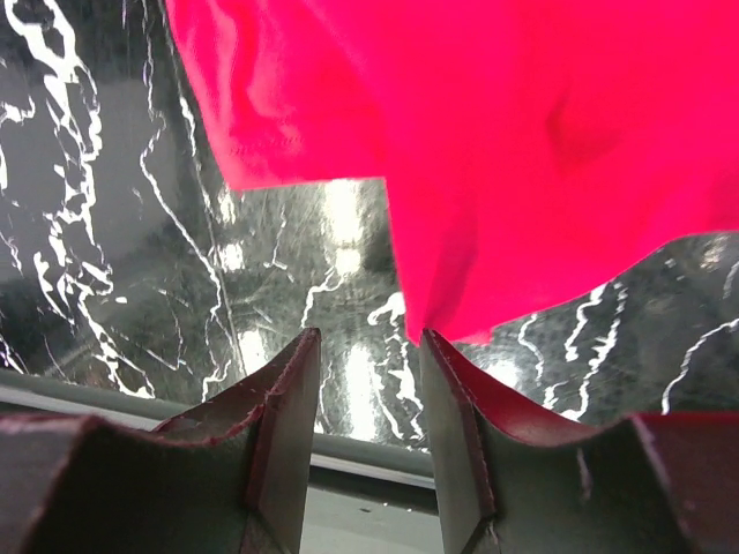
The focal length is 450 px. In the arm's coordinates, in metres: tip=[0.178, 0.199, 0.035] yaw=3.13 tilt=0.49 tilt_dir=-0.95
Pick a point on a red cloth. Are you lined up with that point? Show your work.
Red cloth: pixel (550, 139)
Going straight down, the gripper lands at: (390, 302)
Gap right in the image ≈ 0.047 m
Gap up in the image ≈ 0.065 m
Image right, in the arm's axes = (cos(yaw), sin(yaw)) = (cos(3.13), sin(3.13)) = (-1.000, 0.012)
Image up, in the arm's axes = (-sin(yaw), cos(yaw)) = (-0.012, -1.000)
Move = gap right × image right + gap up × image up = 0.047 × (-1.000, 0.012) + 0.065 × (-0.012, -1.000) = (-0.048, -0.064) m
Goal = tip + move = (0.178, 0.199) + (-0.048, -0.064) = (0.130, 0.135) m
Distance to move = √((-0.048)² + (-0.064)²) = 0.080 m
Lined up (within 0.02 m)? 0.080 ≥ 0.02, so no
